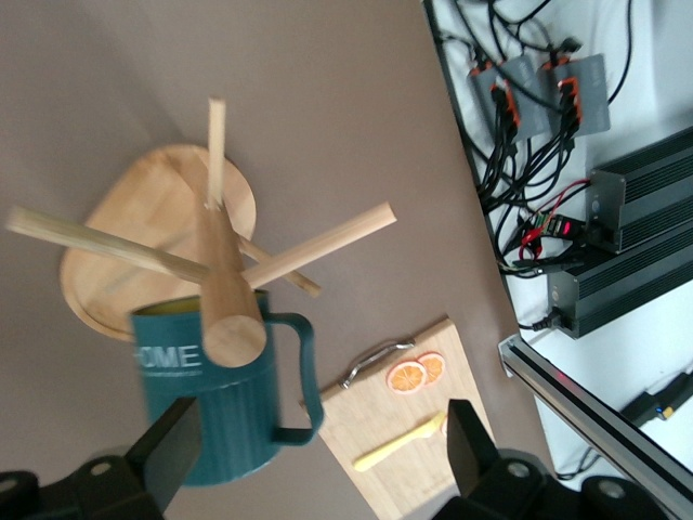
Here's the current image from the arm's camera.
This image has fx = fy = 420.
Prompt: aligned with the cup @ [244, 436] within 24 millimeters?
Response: No.

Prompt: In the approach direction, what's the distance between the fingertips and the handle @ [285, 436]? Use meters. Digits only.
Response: 0.074

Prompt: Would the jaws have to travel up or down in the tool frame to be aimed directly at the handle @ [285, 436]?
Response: down

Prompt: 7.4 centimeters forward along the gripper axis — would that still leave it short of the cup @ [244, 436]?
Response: No.

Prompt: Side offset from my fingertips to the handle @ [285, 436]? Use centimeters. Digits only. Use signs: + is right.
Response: -2.7

